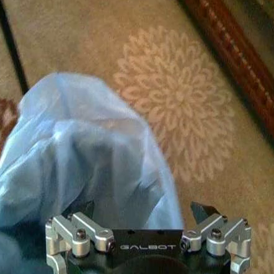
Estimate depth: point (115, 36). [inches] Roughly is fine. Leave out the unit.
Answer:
26
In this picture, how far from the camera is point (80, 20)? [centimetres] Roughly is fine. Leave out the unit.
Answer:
64
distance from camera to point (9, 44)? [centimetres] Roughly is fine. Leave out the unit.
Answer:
37
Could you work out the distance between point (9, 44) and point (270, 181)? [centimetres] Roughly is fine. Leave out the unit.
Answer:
81
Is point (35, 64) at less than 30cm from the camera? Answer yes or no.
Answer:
No.
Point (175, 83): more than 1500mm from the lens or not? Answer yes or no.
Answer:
No.
